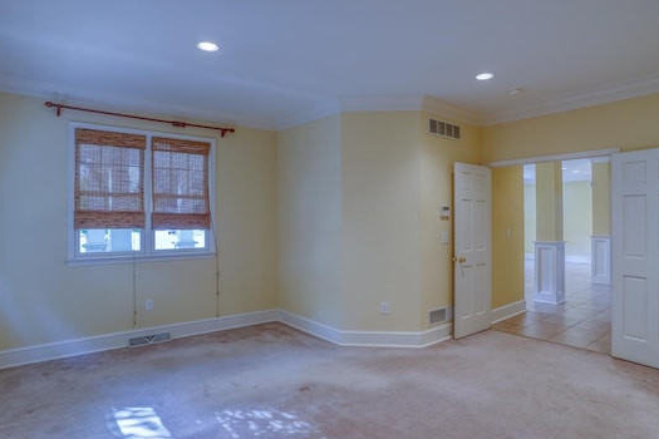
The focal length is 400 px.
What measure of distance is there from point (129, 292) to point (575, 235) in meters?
12.9

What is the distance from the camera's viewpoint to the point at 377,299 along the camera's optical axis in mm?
4419

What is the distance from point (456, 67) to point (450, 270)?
228cm

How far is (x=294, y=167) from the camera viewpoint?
5.20m

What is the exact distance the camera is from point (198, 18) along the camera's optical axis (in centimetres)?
266

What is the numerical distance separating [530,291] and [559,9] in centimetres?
592

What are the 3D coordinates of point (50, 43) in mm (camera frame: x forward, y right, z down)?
(3072, -2114, -1339)

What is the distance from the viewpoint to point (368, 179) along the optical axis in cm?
442

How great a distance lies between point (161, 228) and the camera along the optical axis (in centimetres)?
469

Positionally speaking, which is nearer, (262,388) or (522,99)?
(262,388)

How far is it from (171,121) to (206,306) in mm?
2280

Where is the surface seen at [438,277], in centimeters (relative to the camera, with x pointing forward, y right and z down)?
(455, 124, 66)

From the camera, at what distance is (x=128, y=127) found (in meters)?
4.49

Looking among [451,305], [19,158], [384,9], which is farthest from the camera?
[451,305]

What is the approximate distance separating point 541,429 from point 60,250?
4.51m

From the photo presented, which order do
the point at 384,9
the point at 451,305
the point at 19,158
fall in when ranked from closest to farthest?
1. the point at 384,9
2. the point at 19,158
3. the point at 451,305

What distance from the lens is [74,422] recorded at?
9.16 feet

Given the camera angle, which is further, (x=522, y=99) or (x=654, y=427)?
(x=522, y=99)

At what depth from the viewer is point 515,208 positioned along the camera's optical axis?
18.8ft

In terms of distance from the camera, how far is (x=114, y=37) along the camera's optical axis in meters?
2.95

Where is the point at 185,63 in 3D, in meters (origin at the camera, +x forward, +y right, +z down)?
(3.43, -1.23, -1.33)

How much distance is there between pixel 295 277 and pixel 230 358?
1439mm
